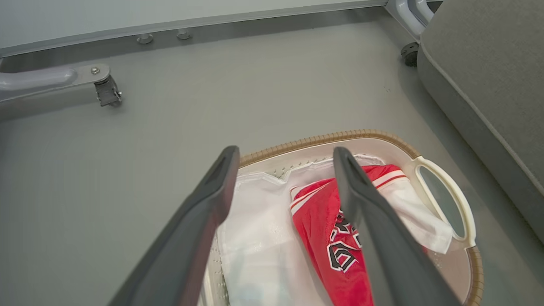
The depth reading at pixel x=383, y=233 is 71 millimeters.
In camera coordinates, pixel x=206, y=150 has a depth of 477 millimeters.
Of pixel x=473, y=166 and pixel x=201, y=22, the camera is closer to pixel x=473, y=166.
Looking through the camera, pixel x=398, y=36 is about 695 millimeters away.
